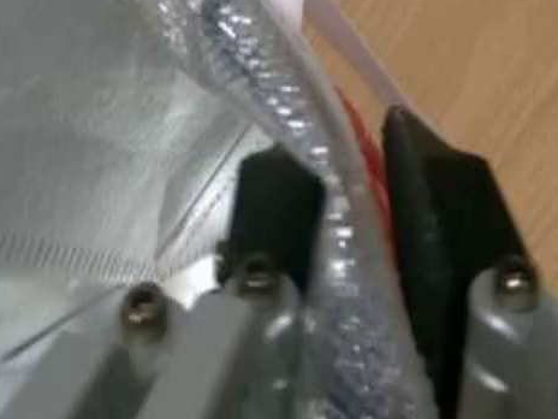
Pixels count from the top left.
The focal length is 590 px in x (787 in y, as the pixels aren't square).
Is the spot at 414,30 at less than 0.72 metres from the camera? Yes.
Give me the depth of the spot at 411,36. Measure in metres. Around 0.447 metres.
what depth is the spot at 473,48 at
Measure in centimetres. Around 39.9 centimetres.
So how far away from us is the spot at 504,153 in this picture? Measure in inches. Around 14.2 inches.
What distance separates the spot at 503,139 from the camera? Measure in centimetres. Around 36.4 centimetres.
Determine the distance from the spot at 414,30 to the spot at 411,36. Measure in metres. Around 0.004 metres.
